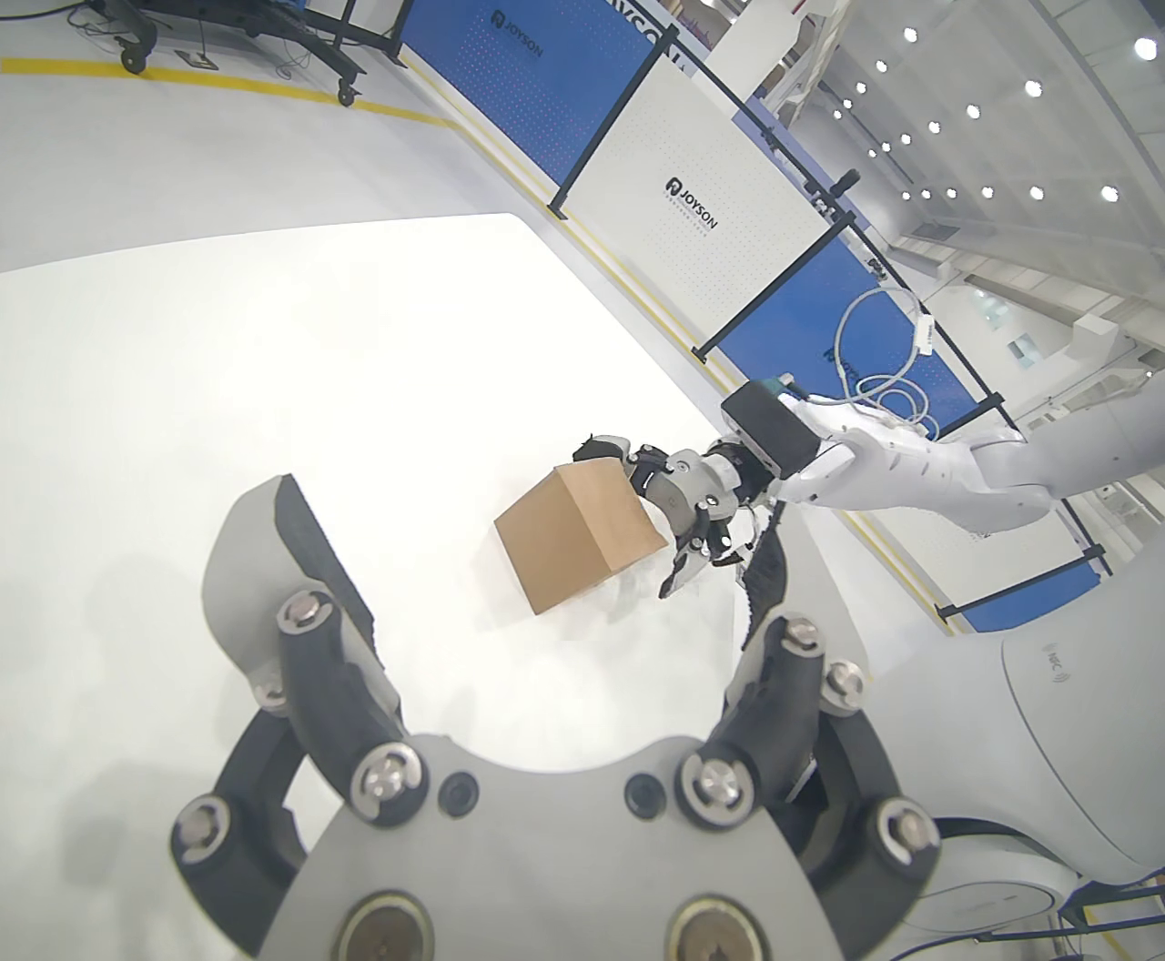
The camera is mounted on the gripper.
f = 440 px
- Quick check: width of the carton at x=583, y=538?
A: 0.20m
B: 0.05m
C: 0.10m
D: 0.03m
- C
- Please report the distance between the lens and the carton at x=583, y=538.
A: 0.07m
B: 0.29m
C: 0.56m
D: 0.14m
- B
